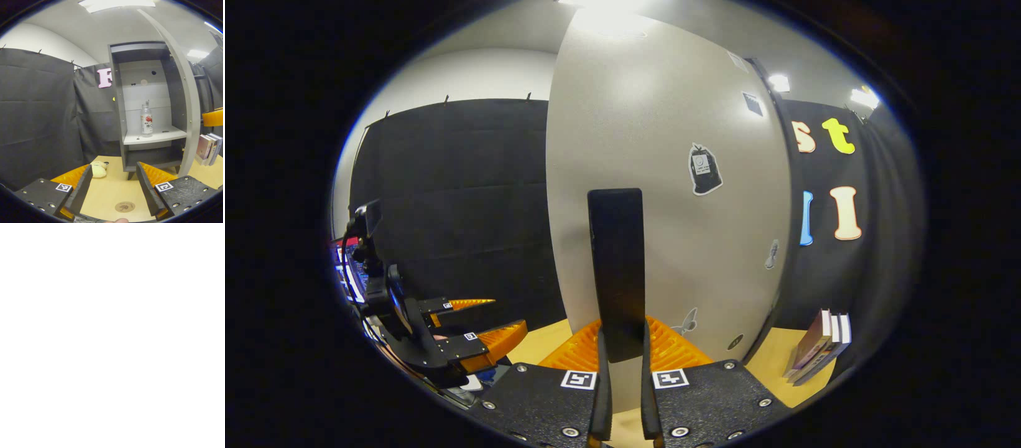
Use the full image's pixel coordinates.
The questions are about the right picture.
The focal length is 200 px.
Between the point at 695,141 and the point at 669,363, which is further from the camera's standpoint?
the point at 695,141

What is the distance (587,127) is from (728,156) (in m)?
0.140

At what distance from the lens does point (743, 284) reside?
0.208 m

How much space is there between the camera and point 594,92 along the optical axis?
10.6 centimetres

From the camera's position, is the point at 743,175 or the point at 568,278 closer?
the point at 568,278

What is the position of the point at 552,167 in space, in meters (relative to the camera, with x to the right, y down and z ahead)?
(-0.042, -0.041, 0.106)

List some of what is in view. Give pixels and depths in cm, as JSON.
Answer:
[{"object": "cabinet door", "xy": [660, 187], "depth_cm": 13.9}]

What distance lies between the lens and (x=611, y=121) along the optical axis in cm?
11.7

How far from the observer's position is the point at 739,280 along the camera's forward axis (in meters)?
0.201

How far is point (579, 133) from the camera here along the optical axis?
0.360 feet

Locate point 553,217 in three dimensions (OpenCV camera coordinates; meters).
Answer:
(-0.041, -0.007, 0.110)

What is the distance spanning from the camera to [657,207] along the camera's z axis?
14.1cm

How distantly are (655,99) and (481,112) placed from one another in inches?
25.22

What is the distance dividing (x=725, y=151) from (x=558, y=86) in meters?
0.161

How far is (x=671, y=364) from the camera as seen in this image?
7.5 cm

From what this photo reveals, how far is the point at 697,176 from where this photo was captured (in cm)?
15.4

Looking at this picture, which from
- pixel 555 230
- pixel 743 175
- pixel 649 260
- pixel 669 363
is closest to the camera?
pixel 669 363

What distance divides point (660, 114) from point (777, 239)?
26.0 cm
